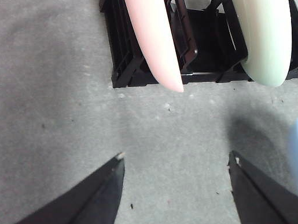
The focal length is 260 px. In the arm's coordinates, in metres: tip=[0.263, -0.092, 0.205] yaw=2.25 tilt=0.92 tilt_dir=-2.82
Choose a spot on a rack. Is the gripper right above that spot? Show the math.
Rack: at (213, 34)
Where the gripper would land: (103, 203)
Error right in the image: about 0.127 m
Error up in the image: about 0.242 m
Image right, in the arm's axes = (cos(yaw), sin(yaw)) = (cos(2.25), sin(2.25)) = (-0.628, 0.778)
Image up, in the arm's axes = (-sin(yaw), cos(yaw)) = (-0.778, -0.628)
Move = error right * image right + error up * image up = 0.127 * (-0.628, 0.778) + 0.242 * (-0.778, -0.628) = (-0.268, -0.053) m
New position = tip + move = (0.263, -0.092) + (-0.268, -0.053) = (-0.005, -0.145) m
Distance to move = sqrt((-0.268)^2 + (-0.053)^2) = 0.273 m
Lined up (within 0.02 m)? 0.273 >= 0.02, so no
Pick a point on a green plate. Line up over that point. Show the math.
Green plate: at (263, 16)
Where the gripper would land: (103, 203)
Error right in the image: about 0.105 m
Error up in the image: about 0.162 m
Image right, in the arm's axes = (cos(yaw), sin(yaw)) = (cos(2.25), sin(2.25)) = (-0.628, 0.778)
Image up, in the arm's axes = (-sin(yaw), cos(yaw)) = (-0.778, -0.628)
Move = error right * image right + error up * image up = 0.105 * (-0.628, 0.778) + 0.162 * (-0.778, -0.628) = (-0.192, -0.020) m
New position = tip + move = (0.263, -0.092) + (-0.192, -0.020) = (0.071, -0.112) m
Distance to move = sqrt((-0.192)^2 + (-0.020)^2) = 0.193 m
Lined up before moving (within 0.02 m)? 0.193 >= 0.02, so no
